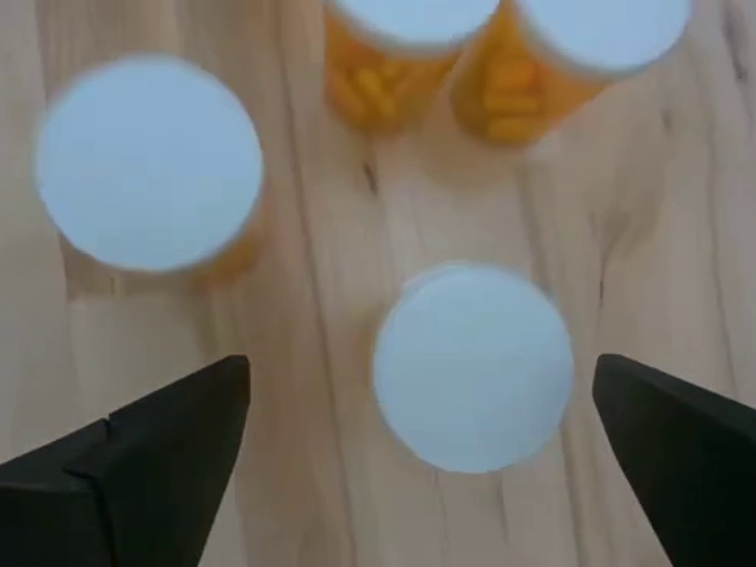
What is the 3D position of the bottle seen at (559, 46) relative to the camera, given as x, y, z in centimetres with axes x right, y down, z forward?
(4.4, -5.7, 12.0)
